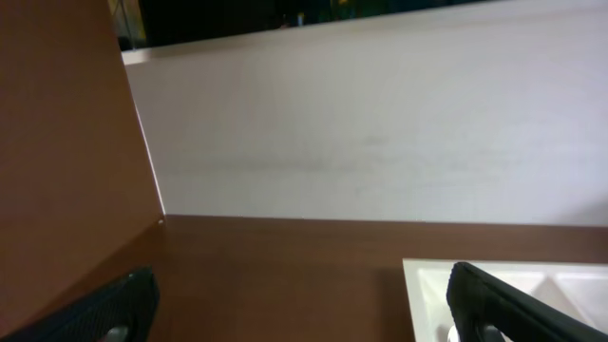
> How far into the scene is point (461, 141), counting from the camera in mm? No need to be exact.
Point (461, 141) has a depth from the camera of 554 millimetres.
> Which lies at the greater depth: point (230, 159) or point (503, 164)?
When point (230, 159) and point (503, 164) are compared by camera distance, the farther is point (230, 159).
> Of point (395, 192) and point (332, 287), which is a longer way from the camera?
Of point (395, 192) and point (332, 287), the camera is farther from point (395, 192).
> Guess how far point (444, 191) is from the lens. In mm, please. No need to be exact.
The depth at point (444, 191) is 592 millimetres.
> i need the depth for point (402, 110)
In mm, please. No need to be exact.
Point (402, 110) sits 561 millimetres from the camera.
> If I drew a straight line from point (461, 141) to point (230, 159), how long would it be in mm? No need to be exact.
A string stretched from point (461, 141) to point (230, 159) would measure 465 millimetres.
